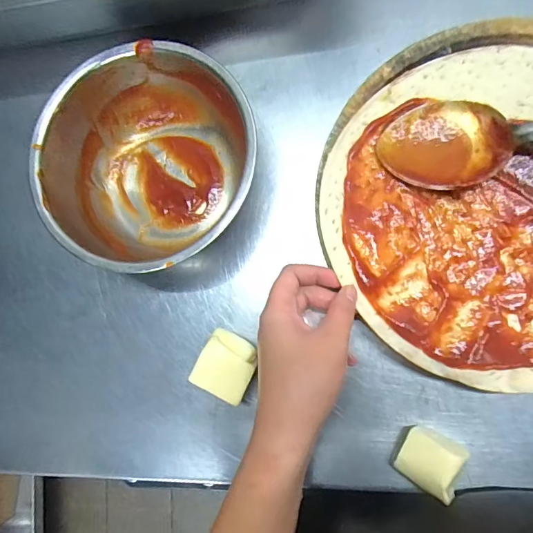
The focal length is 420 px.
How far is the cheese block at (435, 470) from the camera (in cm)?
31.8
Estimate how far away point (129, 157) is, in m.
0.31
